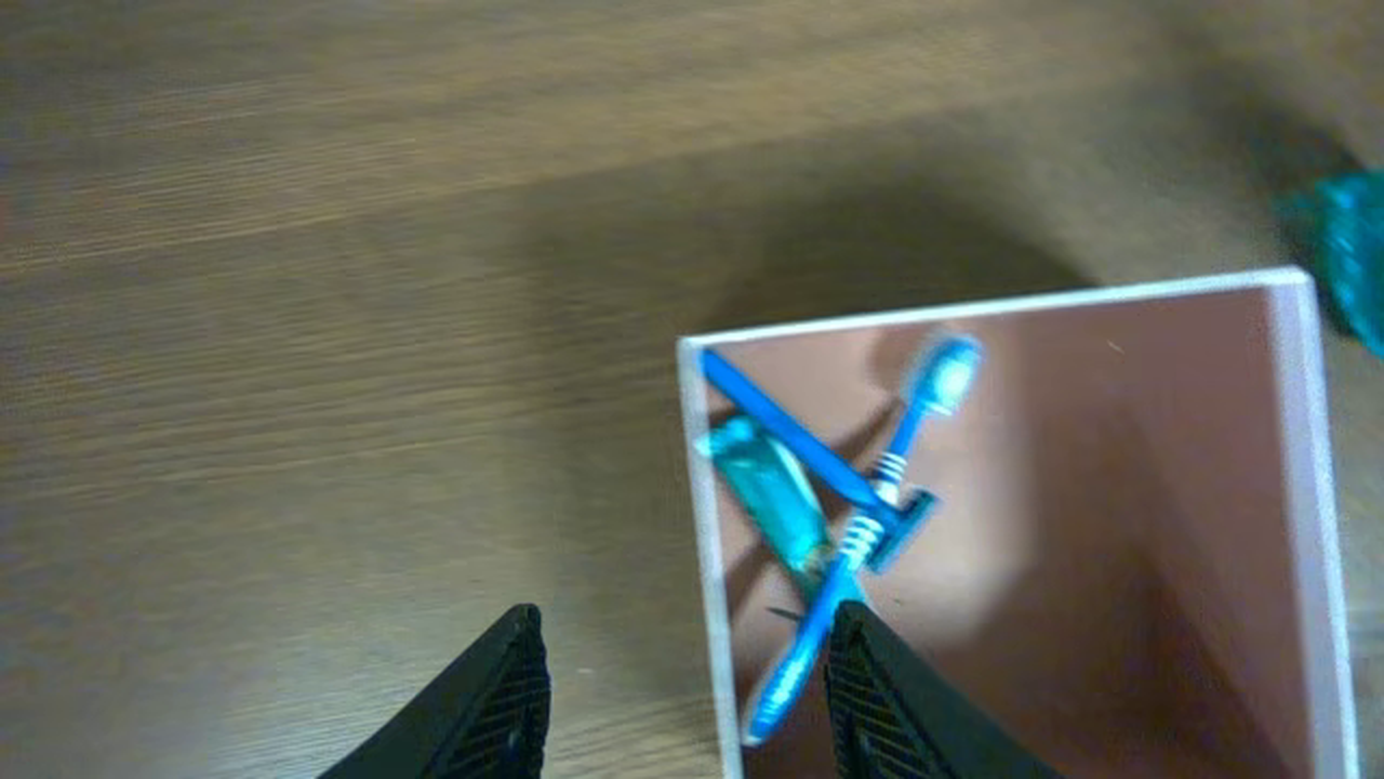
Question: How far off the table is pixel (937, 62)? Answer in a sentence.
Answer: It's 0.0 cm up.

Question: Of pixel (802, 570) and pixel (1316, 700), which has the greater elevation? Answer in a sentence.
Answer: It's pixel (1316, 700).

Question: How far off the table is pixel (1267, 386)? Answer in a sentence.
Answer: Its height is 8.3 cm.

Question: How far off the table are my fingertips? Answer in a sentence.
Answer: I'd estimate 21.1 cm.

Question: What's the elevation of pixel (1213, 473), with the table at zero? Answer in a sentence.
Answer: Its height is 5.3 cm.

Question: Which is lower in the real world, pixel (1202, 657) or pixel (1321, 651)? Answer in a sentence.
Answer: It's pixel (1202, 657).

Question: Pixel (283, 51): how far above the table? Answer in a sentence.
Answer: It's 0.0 cm up.

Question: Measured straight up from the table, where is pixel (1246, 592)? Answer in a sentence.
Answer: It's 6.2 cm up.

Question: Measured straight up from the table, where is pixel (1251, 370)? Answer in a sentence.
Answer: Its height is 7.7 cm.

